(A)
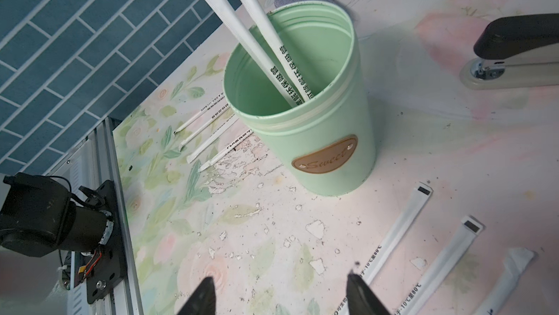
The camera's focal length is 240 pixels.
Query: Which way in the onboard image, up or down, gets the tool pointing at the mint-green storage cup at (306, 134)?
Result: It has to go up to point at the mint-green storage cup at (306, 134).
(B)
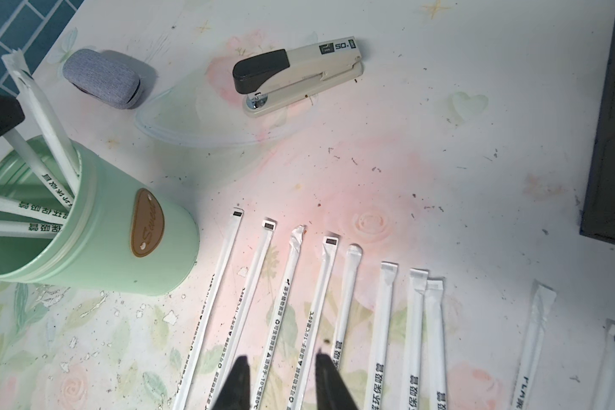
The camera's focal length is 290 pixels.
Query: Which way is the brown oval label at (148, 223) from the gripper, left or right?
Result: Left for the brown oval label at (148, 223).
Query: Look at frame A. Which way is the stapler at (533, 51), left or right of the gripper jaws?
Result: That's right.
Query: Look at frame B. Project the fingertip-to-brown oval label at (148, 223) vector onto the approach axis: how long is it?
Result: Estimated 157 mm.
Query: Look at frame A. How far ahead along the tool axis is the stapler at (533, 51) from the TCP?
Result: 164 mm.
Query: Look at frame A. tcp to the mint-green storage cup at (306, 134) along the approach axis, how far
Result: That'd be 98 mm.
